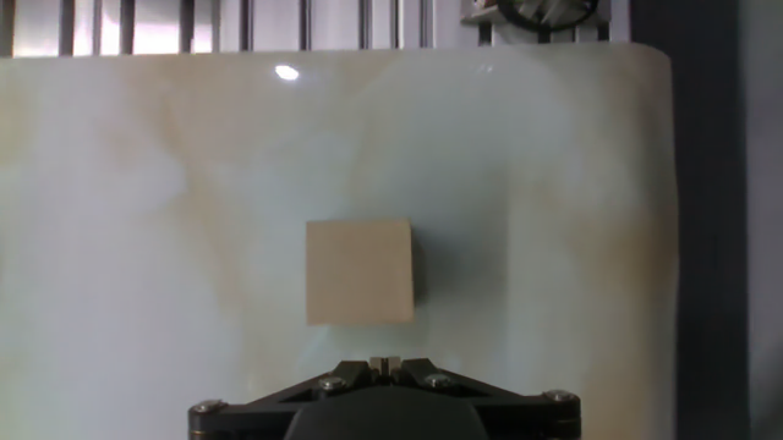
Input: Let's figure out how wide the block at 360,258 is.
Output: About 58 mm.
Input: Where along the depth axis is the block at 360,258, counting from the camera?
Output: The block at 360,258 sits about 305 mm away.
